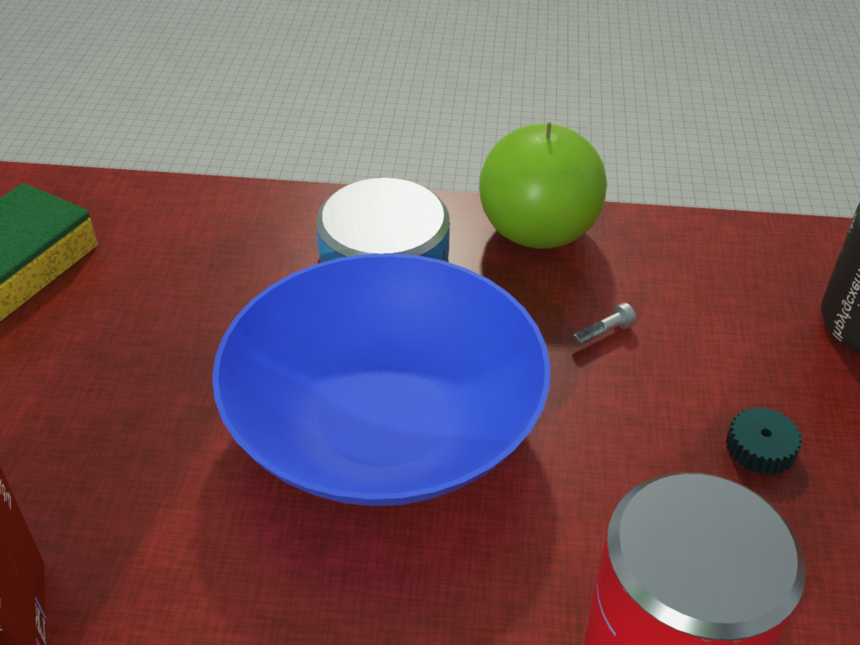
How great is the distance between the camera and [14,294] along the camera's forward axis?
0.62m

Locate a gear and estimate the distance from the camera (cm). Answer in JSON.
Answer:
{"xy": [763, 441], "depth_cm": 54.6}

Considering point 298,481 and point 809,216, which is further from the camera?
point 809,216

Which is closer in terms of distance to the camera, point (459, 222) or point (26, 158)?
point (459, 222)

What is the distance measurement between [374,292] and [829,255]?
0.31m

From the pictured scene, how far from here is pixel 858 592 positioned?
496 millimetres

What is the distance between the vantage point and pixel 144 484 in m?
0.54

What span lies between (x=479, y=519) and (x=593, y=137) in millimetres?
1914

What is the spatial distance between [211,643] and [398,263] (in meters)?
0.24

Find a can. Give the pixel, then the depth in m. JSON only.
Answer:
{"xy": [383, 221], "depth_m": 0.644}

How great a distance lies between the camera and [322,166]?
224.1cm

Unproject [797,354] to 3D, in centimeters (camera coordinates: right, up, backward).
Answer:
(22.0, -1.9, -61.2)

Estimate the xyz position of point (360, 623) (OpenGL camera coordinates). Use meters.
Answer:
(-0.033, -0.142, -0.481)

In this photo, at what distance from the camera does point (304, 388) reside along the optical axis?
58.1cm

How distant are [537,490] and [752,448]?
0.12 meters

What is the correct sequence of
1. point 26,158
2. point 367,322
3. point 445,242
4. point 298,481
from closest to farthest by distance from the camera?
point 298,481, point 367,322, point 445,242, point 26,158

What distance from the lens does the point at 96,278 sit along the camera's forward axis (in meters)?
0.66

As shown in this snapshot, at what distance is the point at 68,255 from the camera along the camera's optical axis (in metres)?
0.66

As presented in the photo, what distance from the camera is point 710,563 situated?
379mm
